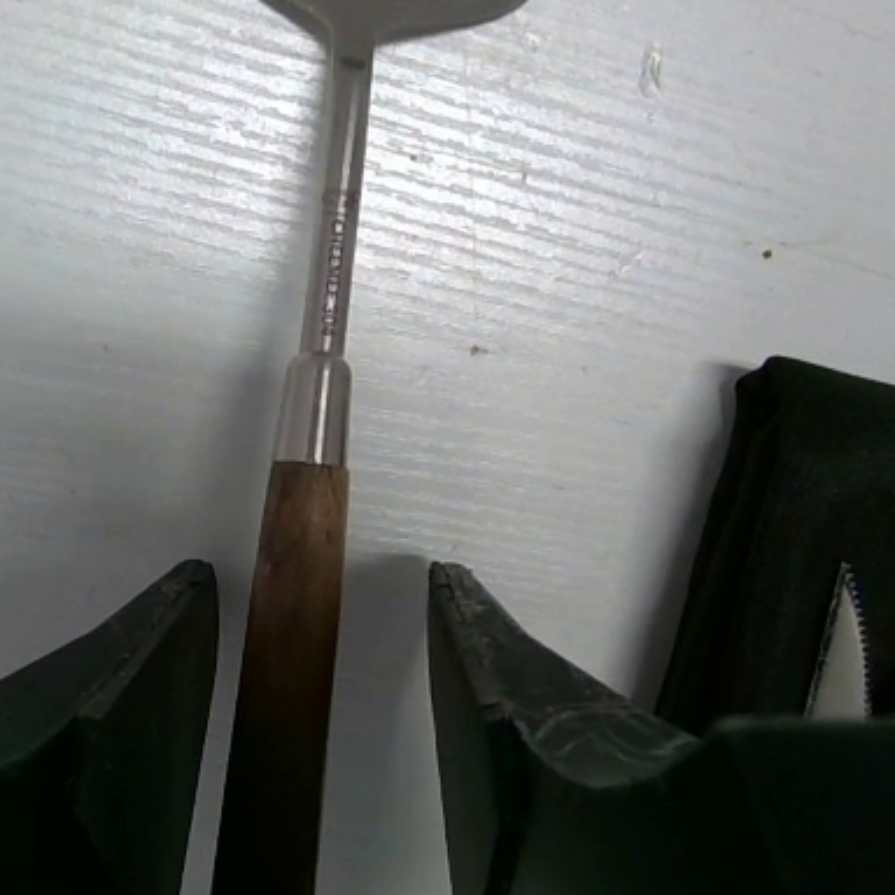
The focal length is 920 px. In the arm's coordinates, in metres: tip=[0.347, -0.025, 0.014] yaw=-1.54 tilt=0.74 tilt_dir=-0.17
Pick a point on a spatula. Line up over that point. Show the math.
Spatula: pixel (290, 681)
Spot straight below the gripper: (320, 582)
Error right in the picture ≈ -0.008 m
Error up in the picture ≈ -0.004 m
Picture right, in the arm's axes = (cos(yaw), sin(yaw)) = (cos(-1.54), sin(-1.54)) = (0.031, -1.000)
Picture up, in the arm's axes = (-sin(yaw), cos(yaw)) = (1.000, 0.031)
Move = error right · picture right + error up · picture up = -0.008 · (0.031, -1.000) + (-0.004) · (1.000, 0.031) = (-0.004, 0.008) m
Goal = tip + move = (0.347, -0.025) + (-0.004, 0.008) = (0.343, -0.017) m
Distance to move = √((-0.004)² + 0.008²) = 0.009 m
Lined up already (within 0.02 m)? 0.009 < 0.02, so yes
